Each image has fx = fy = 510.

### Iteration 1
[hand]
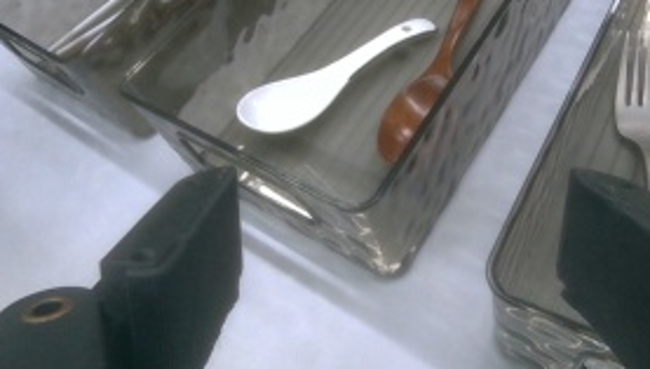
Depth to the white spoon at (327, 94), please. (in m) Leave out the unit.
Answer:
0.30

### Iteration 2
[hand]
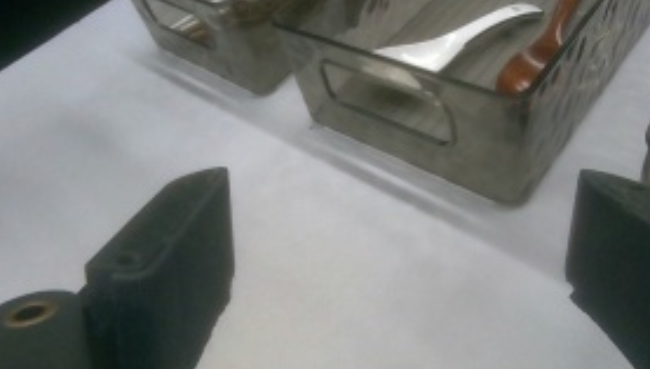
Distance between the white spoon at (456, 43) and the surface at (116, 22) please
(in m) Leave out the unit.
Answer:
0.35
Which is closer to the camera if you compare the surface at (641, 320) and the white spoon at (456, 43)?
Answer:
surface at (641, 320)
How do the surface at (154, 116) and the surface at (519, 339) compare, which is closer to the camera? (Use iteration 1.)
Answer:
surface at (519, 339)
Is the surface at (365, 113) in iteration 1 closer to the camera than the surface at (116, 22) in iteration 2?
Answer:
yes
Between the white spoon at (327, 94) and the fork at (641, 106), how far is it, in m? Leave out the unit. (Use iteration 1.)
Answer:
0.17
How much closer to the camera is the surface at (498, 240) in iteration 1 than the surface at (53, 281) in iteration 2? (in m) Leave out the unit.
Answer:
0.14
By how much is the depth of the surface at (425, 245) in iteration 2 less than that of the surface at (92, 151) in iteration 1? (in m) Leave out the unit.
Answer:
0.10
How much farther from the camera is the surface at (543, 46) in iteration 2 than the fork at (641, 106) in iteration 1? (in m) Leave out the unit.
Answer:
0.04
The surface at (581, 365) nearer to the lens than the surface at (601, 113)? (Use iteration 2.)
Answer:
yes
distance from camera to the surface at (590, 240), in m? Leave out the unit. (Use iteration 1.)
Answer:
0.09
